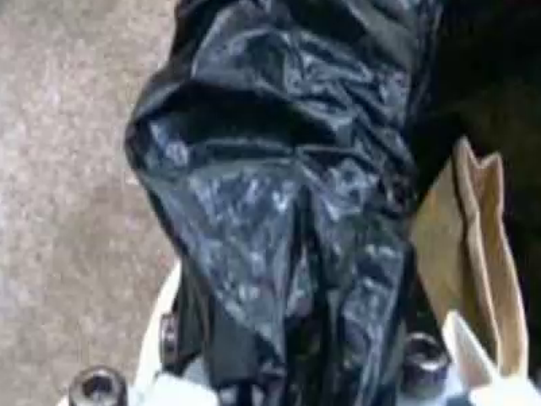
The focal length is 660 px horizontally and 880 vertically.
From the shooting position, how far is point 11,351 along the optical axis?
0.438 metres

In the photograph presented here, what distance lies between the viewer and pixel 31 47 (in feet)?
1.886

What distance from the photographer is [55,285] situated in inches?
18.41

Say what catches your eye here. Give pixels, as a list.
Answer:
- tan paper bag [476, 255]
- bunched black liner [292, 162]

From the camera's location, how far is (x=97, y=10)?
612 mm

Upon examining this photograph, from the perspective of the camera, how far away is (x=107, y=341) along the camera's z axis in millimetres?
454

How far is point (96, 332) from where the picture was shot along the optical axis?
0.456 metres

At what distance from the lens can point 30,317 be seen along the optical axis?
0.452 meters
